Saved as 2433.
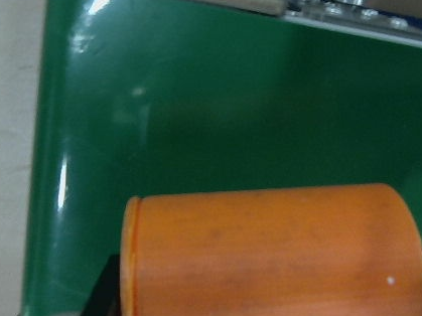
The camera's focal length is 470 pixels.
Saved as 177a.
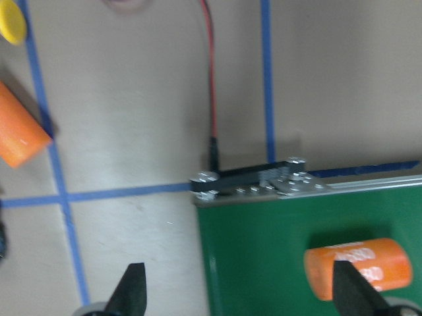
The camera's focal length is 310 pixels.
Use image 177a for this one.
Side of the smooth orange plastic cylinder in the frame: left.
